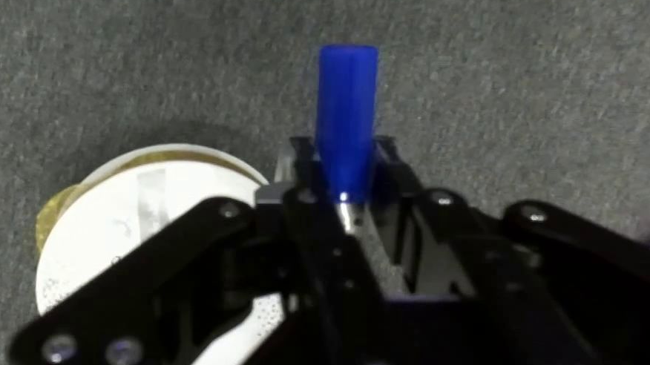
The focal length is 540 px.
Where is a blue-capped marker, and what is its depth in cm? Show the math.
Location: (348, 60)
Edges: (340, 203), (349, 45)
Span in pixels = sqrt((349 - 340)**2 + (203 - 45)**2) = 158 px
True span ~ 4.5 cm
Distance from the camera = focal length * true span / span in pixels = 540 * 4.5 / 158 = 15.4 cm
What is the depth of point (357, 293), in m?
0.087
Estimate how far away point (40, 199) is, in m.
0.208
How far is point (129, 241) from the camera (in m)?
0.196
